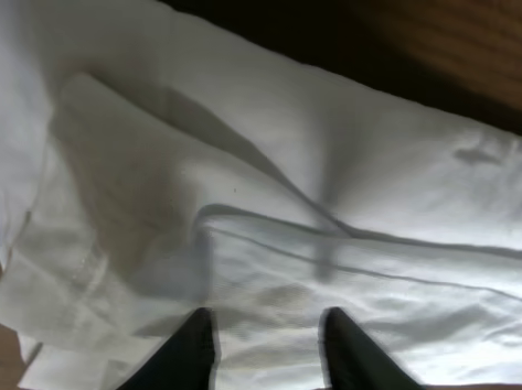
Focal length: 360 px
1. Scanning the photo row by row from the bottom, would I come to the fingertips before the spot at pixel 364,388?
Nope.
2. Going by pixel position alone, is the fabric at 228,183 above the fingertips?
Yep.
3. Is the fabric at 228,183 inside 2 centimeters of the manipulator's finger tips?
Nope.
